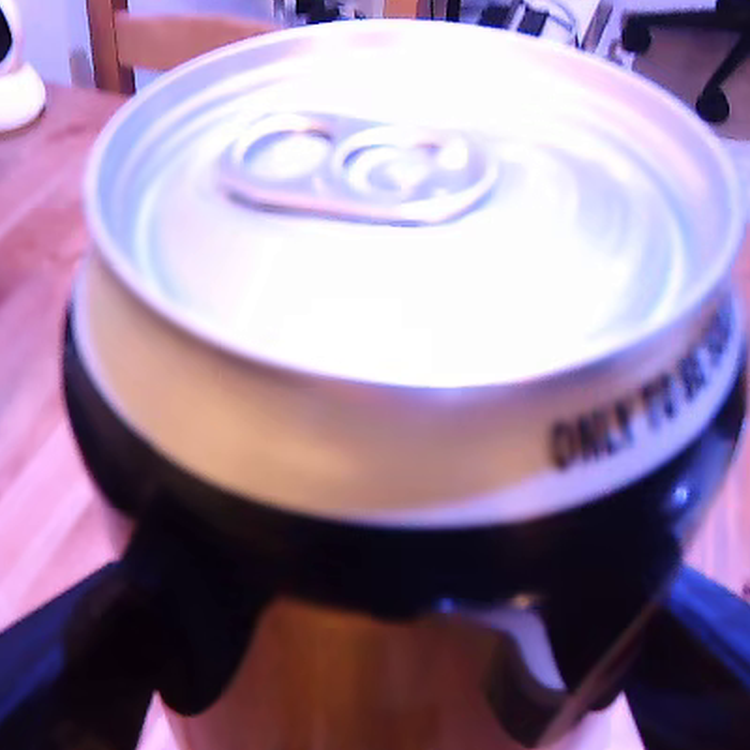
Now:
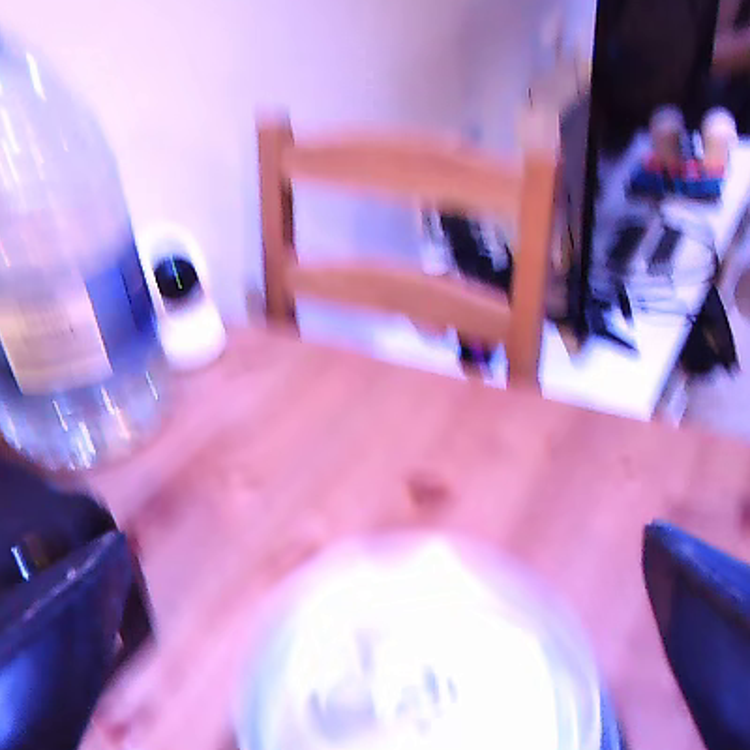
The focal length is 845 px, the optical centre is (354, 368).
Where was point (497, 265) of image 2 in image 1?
hidden
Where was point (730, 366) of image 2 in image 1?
hidden
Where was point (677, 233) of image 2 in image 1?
[541, 15]
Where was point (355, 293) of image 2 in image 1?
[199, 50]
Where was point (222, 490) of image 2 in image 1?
[53, 265]
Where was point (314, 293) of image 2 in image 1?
[149, 49]
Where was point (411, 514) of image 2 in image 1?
hidden
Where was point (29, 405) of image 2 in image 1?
out of view
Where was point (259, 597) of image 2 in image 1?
hidden
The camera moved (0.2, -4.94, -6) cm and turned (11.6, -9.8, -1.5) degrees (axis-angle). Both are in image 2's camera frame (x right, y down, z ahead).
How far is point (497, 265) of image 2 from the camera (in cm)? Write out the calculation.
In image 1: hidden, so can't triangulate
Depth ≈ 143.8 cm
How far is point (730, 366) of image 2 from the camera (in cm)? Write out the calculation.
In image 1: hidden, so can't triangulate
Depth ≈ 164.2 cm
